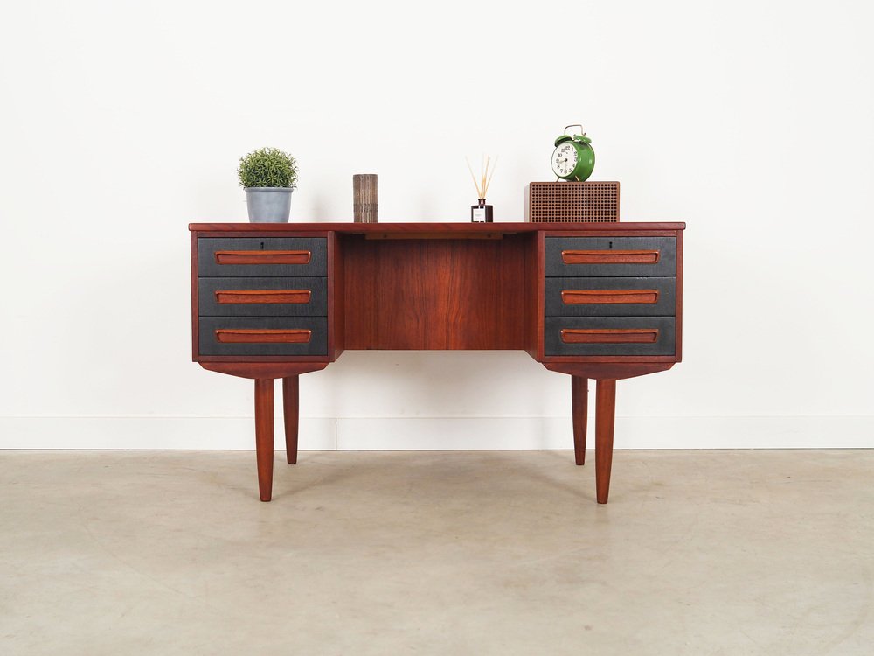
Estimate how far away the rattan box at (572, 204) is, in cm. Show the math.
Opposite edges: (525, 201), (619, 202)
Real span: about 28.7 cm
Span in pixels = sqrt((619 - 525)^2 + (202 - 201)^2) = 94 px
Focal length: about 750 px
Distance from the camera = focal length * real span / span in pixels = 750 * 28.7 / 94 = 229.0 cm
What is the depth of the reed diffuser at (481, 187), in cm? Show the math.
Opposite edges: (484, 155), (489, 222)
Real span: about 21.3 cm
Span in pixels = sqrt((489 - 484)^2 + (222 - 155)^2) = 67 px
Distance from the camera = focal length * real span / span in pixels = 750 * 21.3 / 67 = 238.4 cm
